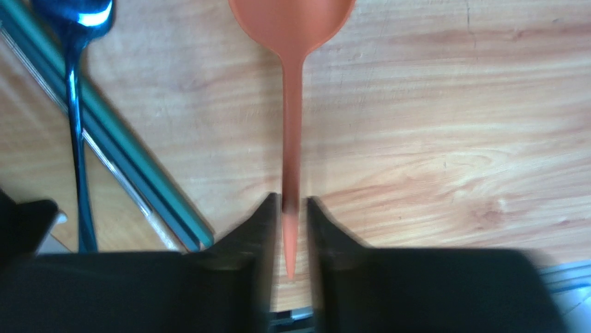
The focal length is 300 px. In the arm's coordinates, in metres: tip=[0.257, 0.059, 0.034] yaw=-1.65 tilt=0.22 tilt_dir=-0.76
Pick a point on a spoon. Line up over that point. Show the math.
Spoon: pixel (291, 104)
Spot straight below the gripper: (290, 199)
Gap right in the image ≈ 0.003 m
Gap up in the image ≈ 0.044 m
Image right, in the arm's axes = (cos(yaw), sin(yaw)) = (cos(-1.65), sin(-1.65)) = (-0.079, -0.997)
Image up, in the arm's axes = (-sin(yaw), cos(yaw)) = (0.997, -0.079)
Move = gap right · image right + gap up · image up = 0.003 · (-0.079, -0.997) + 0.044 · (0.997, -0.079) = (0.044, -0.006) m
Goal = tip + move = (0.257, 0.059) + (0.044, -0.006) = (0.301, 0.053) m
Distance to move = √(0.044² + (-0.006)²) = 0.044 m
Lined up before the move (within 0.02 m)? 0.044 ≥ 0.02, so no
